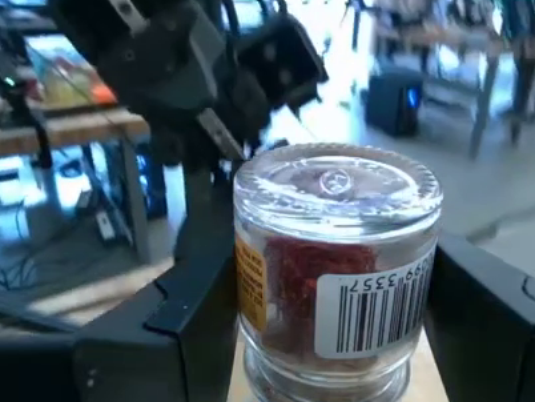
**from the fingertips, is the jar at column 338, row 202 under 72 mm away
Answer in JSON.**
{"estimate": true}

